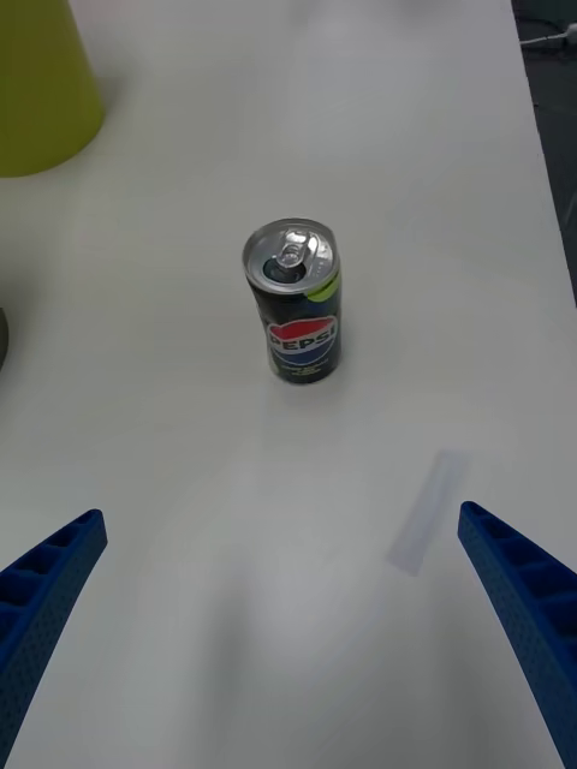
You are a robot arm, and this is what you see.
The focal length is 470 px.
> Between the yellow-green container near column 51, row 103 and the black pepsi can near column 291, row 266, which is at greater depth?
My answer is the yellow-green container.
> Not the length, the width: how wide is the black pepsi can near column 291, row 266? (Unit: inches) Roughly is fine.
2 inches, roughly.
